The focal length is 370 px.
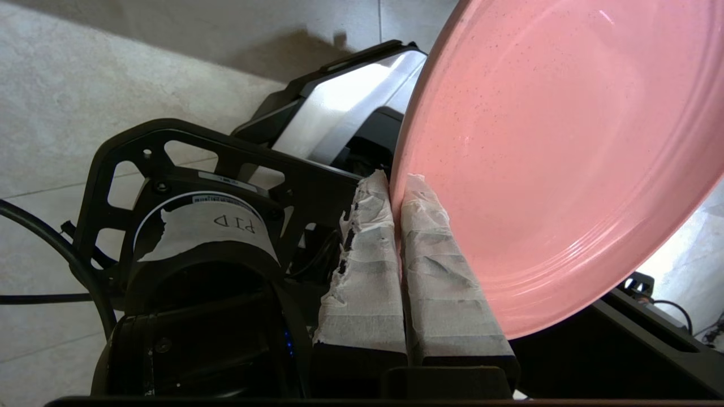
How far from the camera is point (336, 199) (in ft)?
0.98

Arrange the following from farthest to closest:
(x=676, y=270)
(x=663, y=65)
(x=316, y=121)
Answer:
1. (x=676, y=270)
2. (x=316, y=121)
3. (x=663, y=65)

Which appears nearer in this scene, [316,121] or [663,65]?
[663,65]

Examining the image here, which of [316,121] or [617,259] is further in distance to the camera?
[316,121]

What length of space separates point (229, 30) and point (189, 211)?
529 millimetres

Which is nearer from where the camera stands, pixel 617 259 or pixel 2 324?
pixel 617 259

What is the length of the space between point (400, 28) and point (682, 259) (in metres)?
1.93

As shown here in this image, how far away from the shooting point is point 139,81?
2.001 ft

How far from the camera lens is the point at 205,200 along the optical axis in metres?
0.23

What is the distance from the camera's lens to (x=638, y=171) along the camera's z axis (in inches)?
7.65

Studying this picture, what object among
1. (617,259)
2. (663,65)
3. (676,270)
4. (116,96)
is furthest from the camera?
(676,270)

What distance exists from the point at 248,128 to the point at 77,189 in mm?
393

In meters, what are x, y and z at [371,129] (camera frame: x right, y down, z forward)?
(0.012, -0.117, 0.546)

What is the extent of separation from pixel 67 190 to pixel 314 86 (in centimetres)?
49.6

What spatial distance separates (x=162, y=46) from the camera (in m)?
0.60

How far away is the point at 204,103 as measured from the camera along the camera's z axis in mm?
662

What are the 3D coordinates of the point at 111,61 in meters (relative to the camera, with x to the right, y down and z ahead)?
(-0.405, -0.236, 0.584)

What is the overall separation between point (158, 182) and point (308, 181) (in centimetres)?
10.3

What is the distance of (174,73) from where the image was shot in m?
0.62

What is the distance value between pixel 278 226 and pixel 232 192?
1.85 inches

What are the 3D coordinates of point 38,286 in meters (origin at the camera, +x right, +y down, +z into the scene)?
(-0.618, 0.149, 0.689)

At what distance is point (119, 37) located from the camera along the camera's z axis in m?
0.57

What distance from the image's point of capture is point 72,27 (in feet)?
1.80
